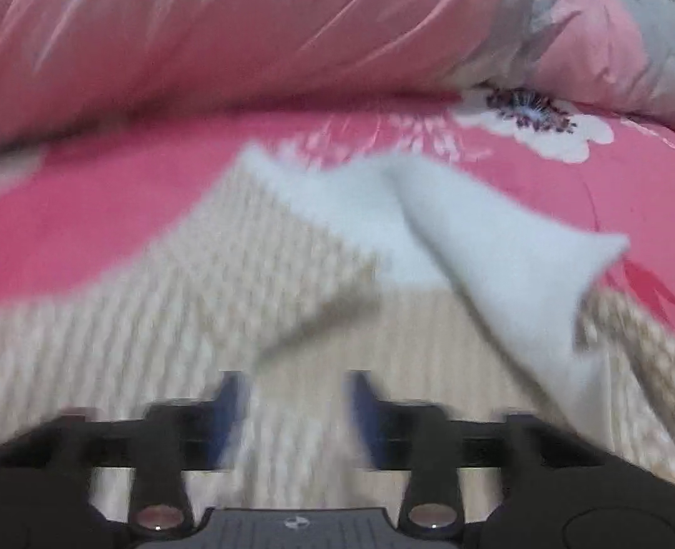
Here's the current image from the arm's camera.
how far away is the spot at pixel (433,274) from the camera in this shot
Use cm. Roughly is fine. 28
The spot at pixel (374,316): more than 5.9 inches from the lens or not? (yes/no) yes
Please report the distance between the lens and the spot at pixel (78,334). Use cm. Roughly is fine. 23
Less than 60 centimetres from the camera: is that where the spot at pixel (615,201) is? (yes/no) yes
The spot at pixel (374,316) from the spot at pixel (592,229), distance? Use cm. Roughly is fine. 20
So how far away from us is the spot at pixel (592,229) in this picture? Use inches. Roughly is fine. 13
